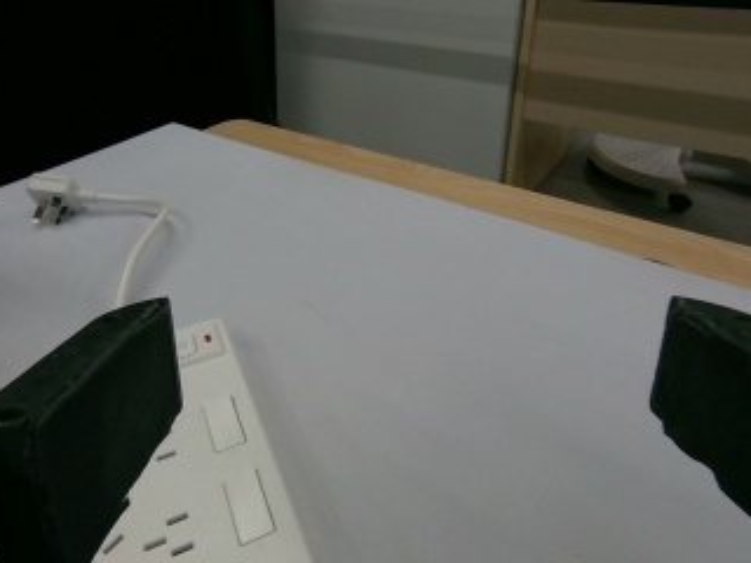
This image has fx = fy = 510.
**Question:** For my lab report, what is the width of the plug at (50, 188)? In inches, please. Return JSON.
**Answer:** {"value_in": 1.5}

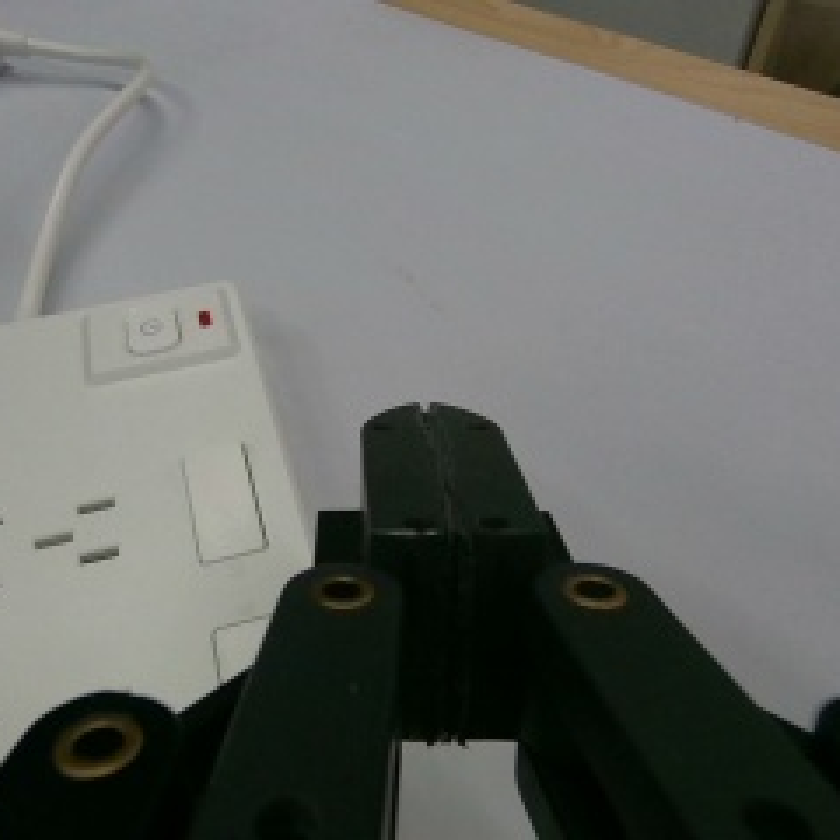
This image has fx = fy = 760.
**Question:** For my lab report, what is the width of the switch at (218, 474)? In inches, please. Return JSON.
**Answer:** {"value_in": 0.5}

